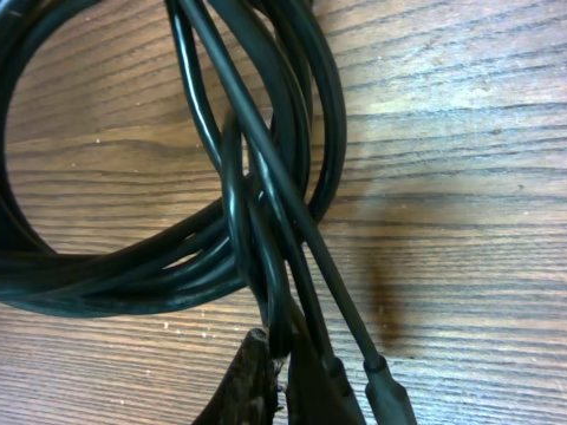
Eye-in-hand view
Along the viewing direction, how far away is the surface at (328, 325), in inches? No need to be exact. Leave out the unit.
6

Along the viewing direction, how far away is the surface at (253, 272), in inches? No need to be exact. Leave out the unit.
4

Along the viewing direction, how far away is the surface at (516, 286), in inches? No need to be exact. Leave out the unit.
5

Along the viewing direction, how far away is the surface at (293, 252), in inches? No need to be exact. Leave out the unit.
4

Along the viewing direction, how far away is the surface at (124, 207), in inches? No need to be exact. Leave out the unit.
7

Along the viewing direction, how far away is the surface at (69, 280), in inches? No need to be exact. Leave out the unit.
3

